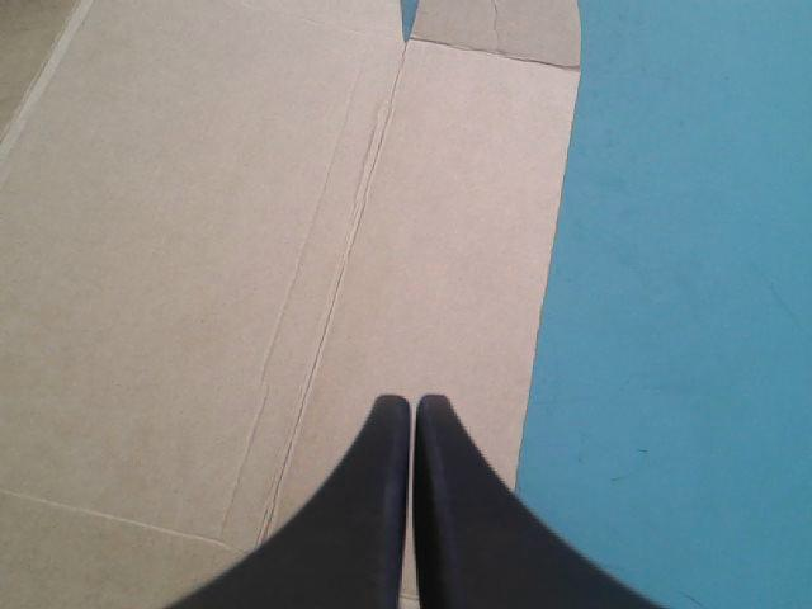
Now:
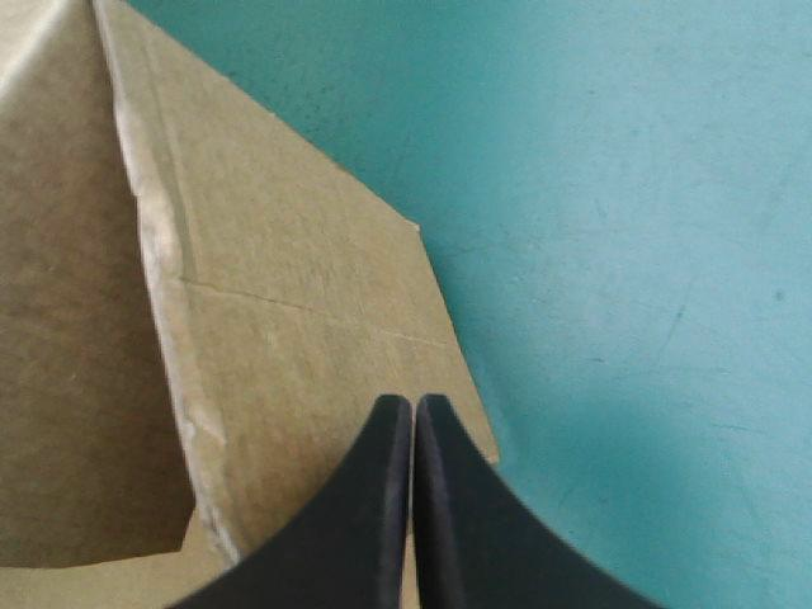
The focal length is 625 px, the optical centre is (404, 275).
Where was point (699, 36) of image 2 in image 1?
out of view
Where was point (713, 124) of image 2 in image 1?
out of view
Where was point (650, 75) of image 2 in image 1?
out of view
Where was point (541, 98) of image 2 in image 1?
out of view
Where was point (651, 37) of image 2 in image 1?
out of view
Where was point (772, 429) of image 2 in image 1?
[445, 167]
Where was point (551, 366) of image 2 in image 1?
[289, 142]
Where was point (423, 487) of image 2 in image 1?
on the gripper
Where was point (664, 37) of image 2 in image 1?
out of view
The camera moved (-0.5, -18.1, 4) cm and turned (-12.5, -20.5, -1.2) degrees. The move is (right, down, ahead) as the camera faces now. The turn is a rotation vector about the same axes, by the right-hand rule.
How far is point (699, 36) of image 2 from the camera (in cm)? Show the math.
Match in image 1: out of view, so can't triangulate
Depth by eye ≈ 27.5 cm
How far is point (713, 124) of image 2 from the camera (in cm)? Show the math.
Match in image 1: out of view, so can't triangulate
Depth by eye ≈ 26.7 cm
